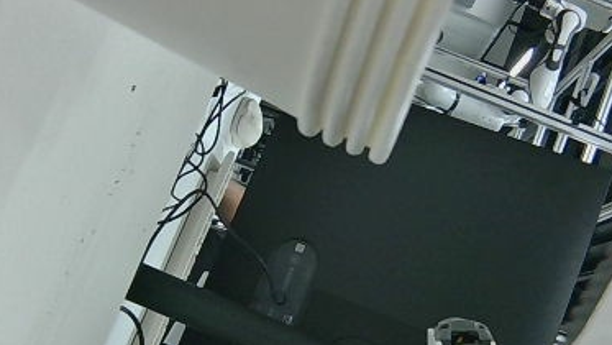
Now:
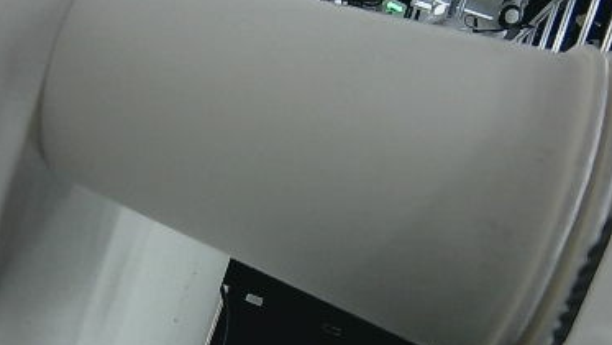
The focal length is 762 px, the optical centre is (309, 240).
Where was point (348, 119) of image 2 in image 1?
out of view
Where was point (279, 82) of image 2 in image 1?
out of view
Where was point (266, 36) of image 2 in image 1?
out of view
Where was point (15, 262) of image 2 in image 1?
out of view
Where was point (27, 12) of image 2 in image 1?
out of view
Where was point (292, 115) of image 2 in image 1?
out of view
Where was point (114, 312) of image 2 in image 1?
out of view
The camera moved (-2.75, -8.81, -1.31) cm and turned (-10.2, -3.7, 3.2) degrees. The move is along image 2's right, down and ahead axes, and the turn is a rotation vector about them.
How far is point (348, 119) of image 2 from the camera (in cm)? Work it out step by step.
Match in image 1: out of view, so can't triangulate
Depth by eye: about 14.0 cm
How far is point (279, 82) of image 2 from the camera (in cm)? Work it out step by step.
Match in image 1: out of view, so can't triangulate
Depth by eye: about 14.3 cm
